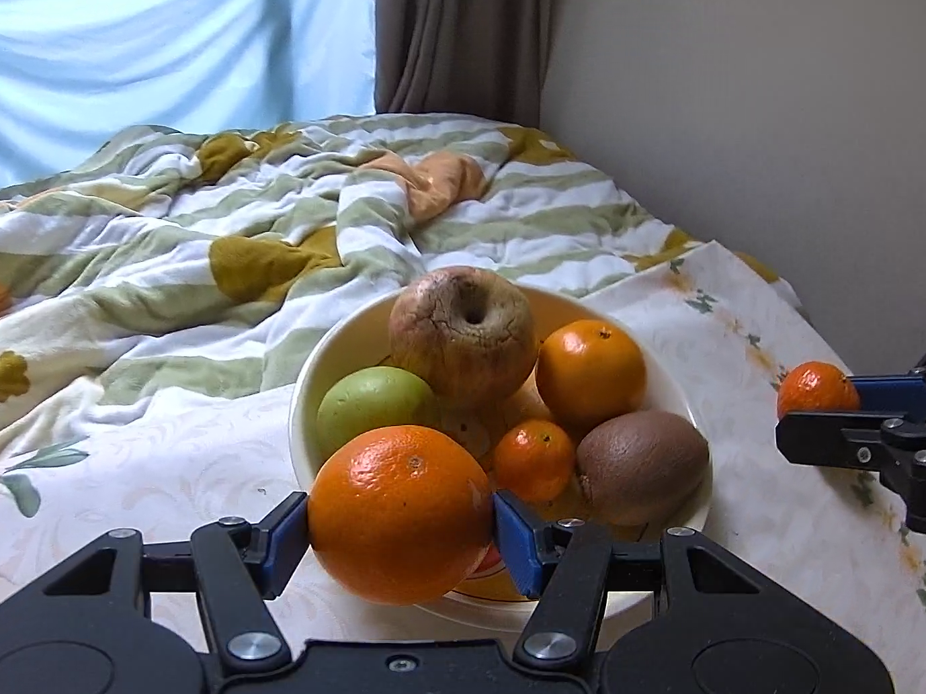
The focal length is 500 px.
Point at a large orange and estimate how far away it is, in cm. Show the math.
Pixel: (400, 505)
Opposite edges: (308, 515), (492, 515)
Span in the image = 492 − 308 = 184 px
Physical span ≈ 5.1 cm
Distance from the camera = focal length × physical span ÷ span in the image = 500 × 5.1 ÷ 184 = 13.9 cm
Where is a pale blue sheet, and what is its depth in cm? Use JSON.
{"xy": [209, 26], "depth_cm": 96.0}
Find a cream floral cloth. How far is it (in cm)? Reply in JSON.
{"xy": [198, 459], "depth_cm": 23.4}
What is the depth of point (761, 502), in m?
0.225
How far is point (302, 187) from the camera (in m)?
0.792
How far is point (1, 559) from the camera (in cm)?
18.1
